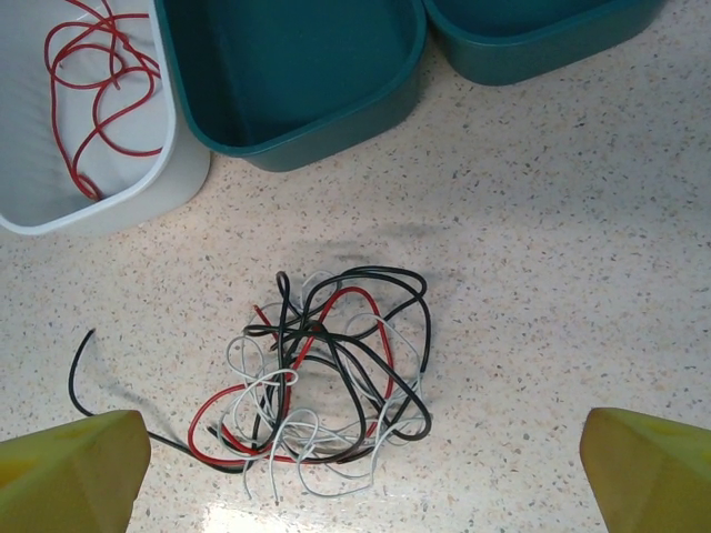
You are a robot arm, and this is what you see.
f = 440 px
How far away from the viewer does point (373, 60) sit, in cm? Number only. 32.4
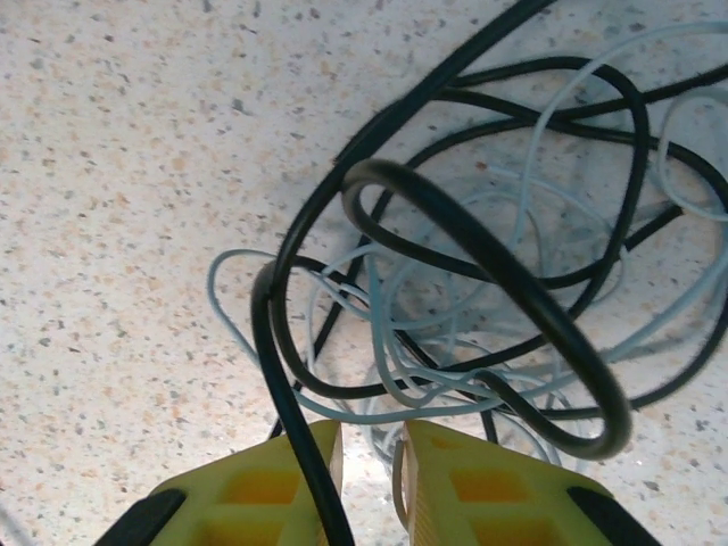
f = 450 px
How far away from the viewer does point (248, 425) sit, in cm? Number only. 15.0
